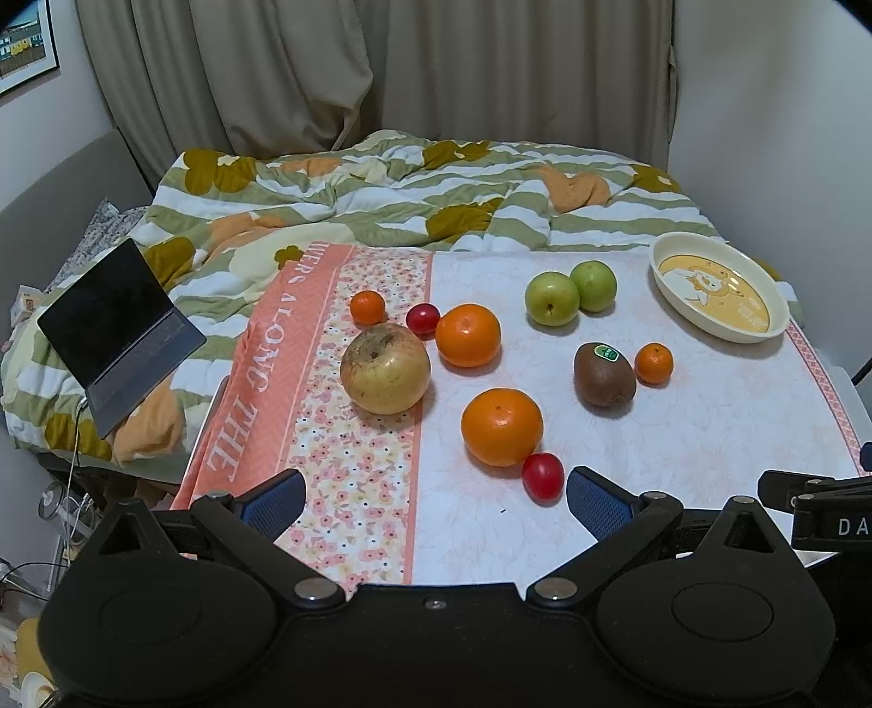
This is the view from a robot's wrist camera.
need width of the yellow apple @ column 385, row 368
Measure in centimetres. 7.0
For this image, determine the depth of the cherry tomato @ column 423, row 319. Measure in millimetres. 383
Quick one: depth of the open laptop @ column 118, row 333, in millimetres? 699
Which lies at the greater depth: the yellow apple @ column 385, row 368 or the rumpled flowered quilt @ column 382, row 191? rumpled flowered quilt
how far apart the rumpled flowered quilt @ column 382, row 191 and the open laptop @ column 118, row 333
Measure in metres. 0.723
